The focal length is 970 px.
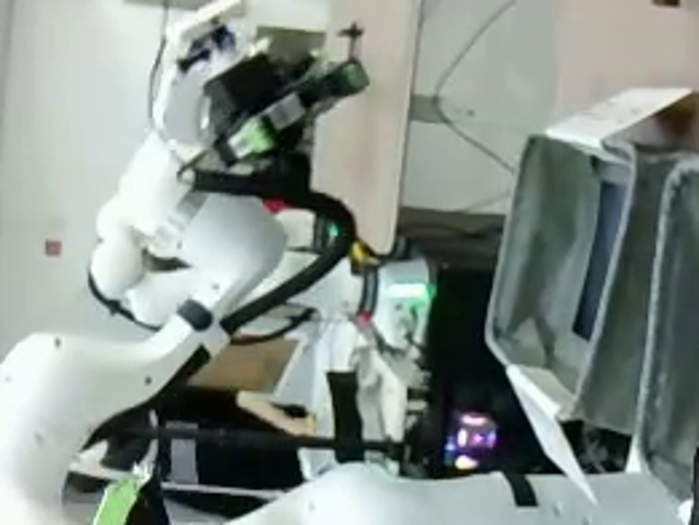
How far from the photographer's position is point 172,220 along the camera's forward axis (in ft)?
2.988

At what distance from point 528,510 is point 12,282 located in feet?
16.729

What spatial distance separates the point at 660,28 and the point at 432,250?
121.8cm

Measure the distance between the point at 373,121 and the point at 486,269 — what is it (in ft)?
1.258

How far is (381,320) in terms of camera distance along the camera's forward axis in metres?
2.022

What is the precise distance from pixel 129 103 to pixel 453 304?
3.976 metres

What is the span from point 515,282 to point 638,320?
0.902 feet

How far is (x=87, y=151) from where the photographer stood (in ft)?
18.046

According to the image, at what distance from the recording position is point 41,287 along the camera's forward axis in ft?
18.209

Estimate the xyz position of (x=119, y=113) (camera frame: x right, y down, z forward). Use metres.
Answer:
(-1.341, -0.858, 5.502)

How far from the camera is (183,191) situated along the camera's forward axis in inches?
35.40

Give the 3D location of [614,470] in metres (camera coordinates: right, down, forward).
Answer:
(0.261, 0.207, 0.925)

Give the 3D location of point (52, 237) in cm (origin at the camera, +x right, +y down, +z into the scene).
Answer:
(-174.3, -14.6, 552.5)

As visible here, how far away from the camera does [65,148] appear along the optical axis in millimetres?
5483

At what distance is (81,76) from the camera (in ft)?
17.912

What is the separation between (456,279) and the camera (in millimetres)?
1938

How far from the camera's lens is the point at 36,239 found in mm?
5512

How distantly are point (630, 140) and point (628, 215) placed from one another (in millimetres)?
109
